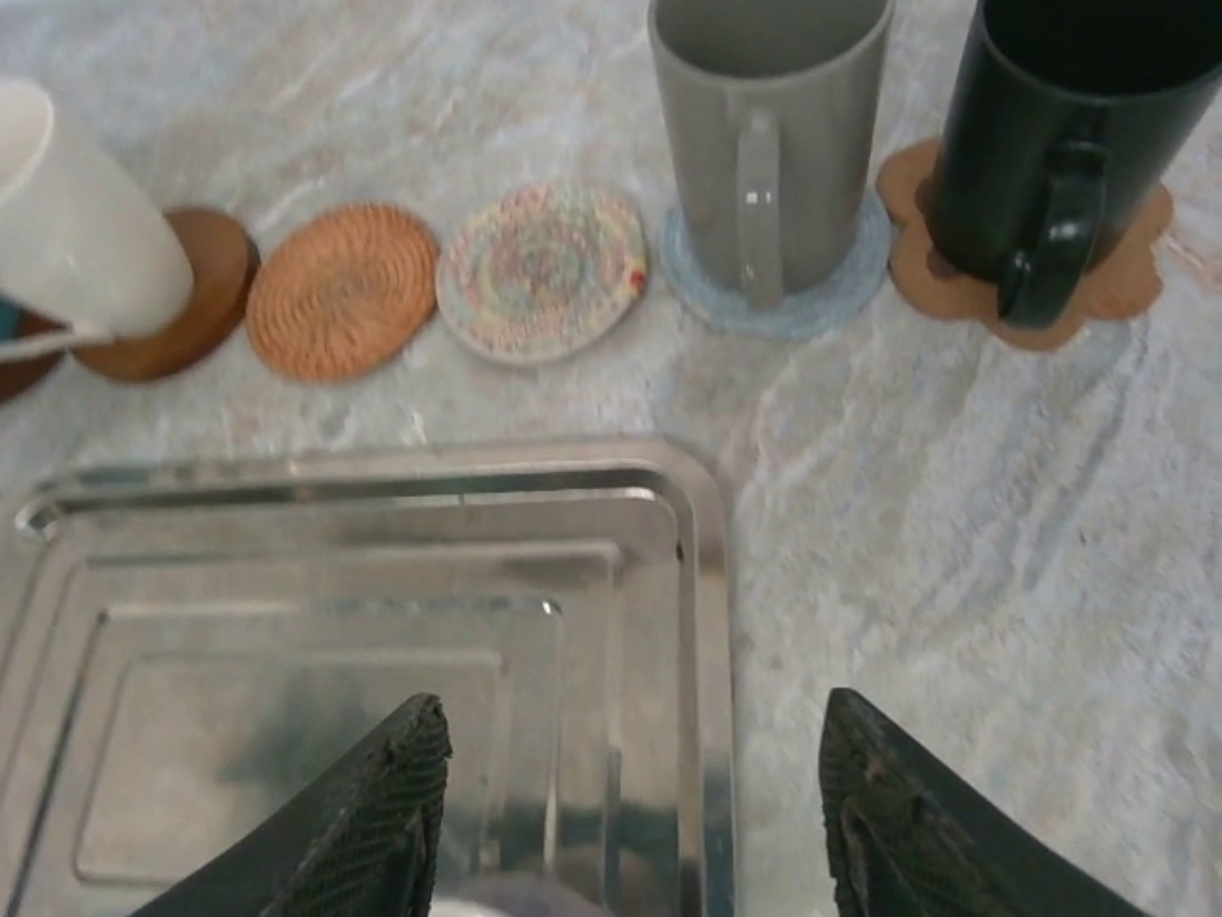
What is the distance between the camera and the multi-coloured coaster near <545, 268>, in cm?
35.9 cm
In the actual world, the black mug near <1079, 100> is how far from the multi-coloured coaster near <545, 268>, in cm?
22.2 cm
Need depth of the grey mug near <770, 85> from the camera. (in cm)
22.7 cm
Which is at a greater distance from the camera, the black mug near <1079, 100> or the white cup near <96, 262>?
The white cup
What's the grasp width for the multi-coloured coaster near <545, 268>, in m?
0.105 m
